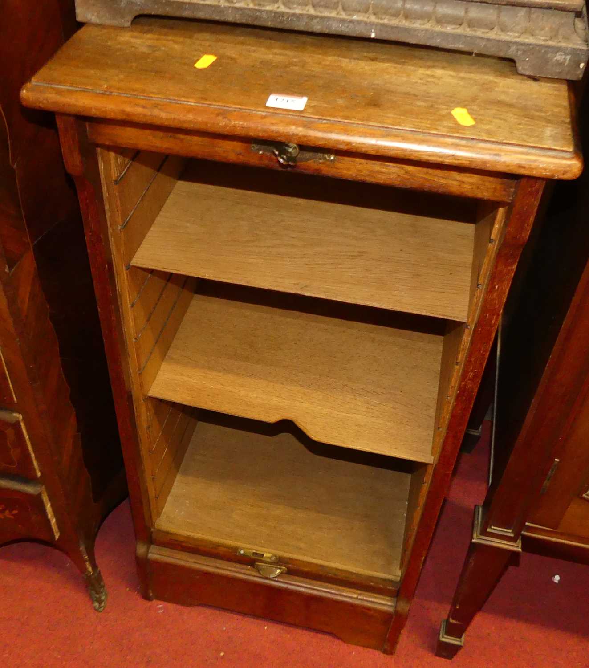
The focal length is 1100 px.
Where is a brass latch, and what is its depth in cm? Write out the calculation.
Position in the image: (291, 152)
Edge pixels: (252, 148), (335, 158)
Span in pixels = √((335 − 252)² + (158 − 148)²) = 84 px
Physical span ≈ 8.0 cm
Depth = focal length × physical span ÷ span in pixels = 1100 × 8.0 ÷ 84 = 104.8 cm
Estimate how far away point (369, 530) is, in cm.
152.6
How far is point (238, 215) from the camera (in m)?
1.28
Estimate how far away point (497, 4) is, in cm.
105.3
